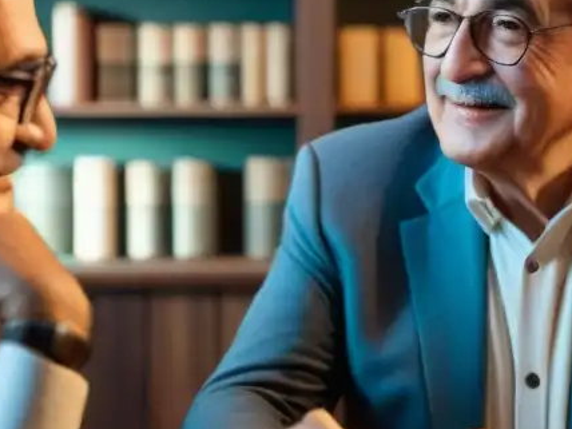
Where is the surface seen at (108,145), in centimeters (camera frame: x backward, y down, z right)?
(-524, -19, -48)

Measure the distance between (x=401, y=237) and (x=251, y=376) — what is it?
26cm

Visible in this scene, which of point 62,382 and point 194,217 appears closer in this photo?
point 62,382

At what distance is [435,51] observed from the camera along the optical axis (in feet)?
7.64

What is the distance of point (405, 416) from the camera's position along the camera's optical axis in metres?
2.30

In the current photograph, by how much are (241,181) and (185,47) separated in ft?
1.57

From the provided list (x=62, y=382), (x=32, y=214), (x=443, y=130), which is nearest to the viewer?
(x=62, y=382)

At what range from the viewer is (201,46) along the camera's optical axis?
16.3 feet

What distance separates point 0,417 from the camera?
58.0 inches

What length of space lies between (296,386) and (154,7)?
3.07 m

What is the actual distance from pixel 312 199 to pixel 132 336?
2.46 m

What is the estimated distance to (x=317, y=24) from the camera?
16.1 ft

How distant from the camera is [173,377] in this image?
4.79 metres

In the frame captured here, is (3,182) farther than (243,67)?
No

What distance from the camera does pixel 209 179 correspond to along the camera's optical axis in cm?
495

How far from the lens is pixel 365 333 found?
7.55ft

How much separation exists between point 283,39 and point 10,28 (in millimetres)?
3395

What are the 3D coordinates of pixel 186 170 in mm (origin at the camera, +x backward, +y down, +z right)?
(-4943, -113, -255)

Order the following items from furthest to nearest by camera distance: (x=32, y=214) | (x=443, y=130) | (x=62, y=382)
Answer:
(x=32, y=214)
(x=443, y=130)
(x=62, y=382)

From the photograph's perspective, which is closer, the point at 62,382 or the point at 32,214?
the point at 62,382

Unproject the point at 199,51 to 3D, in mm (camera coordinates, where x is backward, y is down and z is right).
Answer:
(-4966, -420, -222)

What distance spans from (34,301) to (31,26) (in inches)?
9.6

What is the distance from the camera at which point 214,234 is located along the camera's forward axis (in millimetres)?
4997
